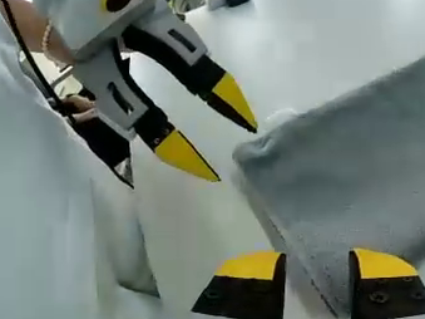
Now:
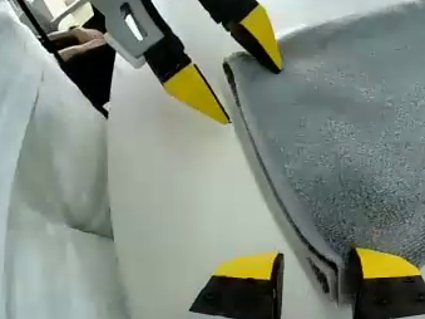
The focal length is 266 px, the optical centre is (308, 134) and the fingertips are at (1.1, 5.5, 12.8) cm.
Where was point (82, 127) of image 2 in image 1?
[121, 203]
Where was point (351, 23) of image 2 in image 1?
[330, 109]
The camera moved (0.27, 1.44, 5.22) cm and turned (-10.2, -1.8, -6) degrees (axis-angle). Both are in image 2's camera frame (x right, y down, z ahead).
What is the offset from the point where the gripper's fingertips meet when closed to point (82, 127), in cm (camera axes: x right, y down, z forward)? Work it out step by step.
Match in image 1: (121, 203)
Lens distortion: too large to triangulate
Depth by eye ≈ 15.9 cm
Right of the camera ≈ -18.6 cm
Down from the camera ≈ -0.5 cm
From the fingertips = (right, down, depth) − fingertips = (-18.6, -0.5, 15.9) − (1.1, 5.5, 12.8) = (-19.7, -6.0, 3.1) cm
Between the fingers? no
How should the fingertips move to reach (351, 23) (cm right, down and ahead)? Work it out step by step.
Match in image 1: (330, 109)
Lens distortion: too large to triangulate
Depth by eye ≈ 20.2 cm
Right of the camera ≈ 3.5 cm
Down from the camera ≈ -9.0 cm
From the fingertips = (right, down, depth) − fingertips = (3.5, -9.0, 20.2) − (1.1, 5.5, 12.8) = (2.4, -14.5, 7.4) cm
Between the fingers? no
